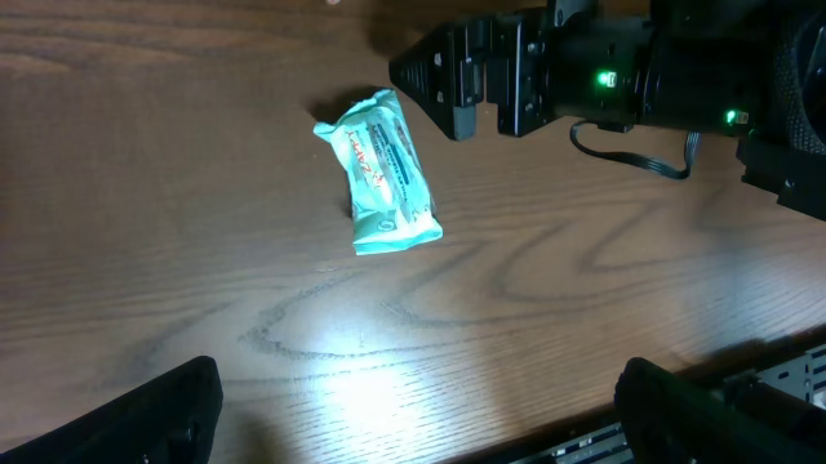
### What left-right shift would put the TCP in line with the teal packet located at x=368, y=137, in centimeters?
left 3.4

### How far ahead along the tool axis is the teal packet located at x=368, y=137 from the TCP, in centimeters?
22.9

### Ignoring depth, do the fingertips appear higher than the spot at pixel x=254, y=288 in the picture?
no

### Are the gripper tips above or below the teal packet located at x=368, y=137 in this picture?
below

